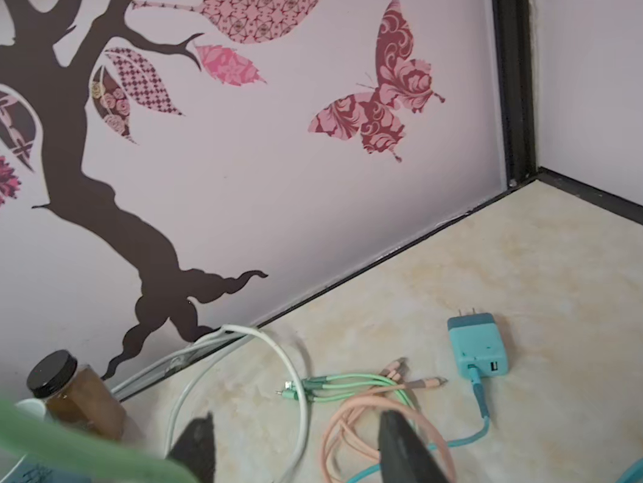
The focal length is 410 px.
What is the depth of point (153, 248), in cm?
50.1
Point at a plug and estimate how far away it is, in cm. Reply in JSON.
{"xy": [478, 347], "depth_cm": 35.3}
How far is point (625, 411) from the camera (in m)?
0.30
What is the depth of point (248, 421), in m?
0.40
